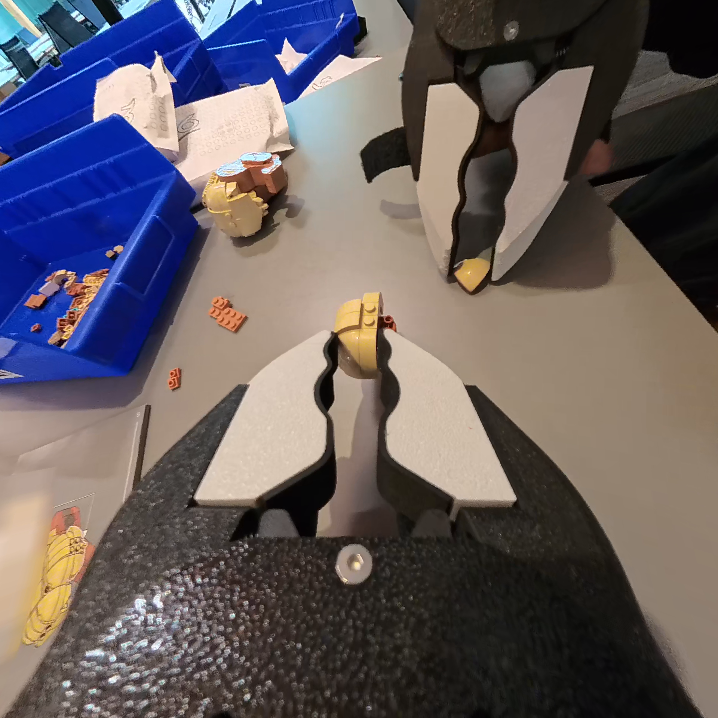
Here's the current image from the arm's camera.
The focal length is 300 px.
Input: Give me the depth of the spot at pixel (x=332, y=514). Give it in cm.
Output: ~15.2cm
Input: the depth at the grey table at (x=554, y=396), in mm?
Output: ~145mm
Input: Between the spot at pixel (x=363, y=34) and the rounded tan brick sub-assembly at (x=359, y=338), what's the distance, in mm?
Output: ~838mm
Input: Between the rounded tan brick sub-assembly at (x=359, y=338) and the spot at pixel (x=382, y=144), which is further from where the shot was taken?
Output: the spot at pixel (x=382, y=144)
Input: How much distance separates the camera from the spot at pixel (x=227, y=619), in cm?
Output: ~4.3cm
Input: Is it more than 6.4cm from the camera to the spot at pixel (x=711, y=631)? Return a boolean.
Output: true
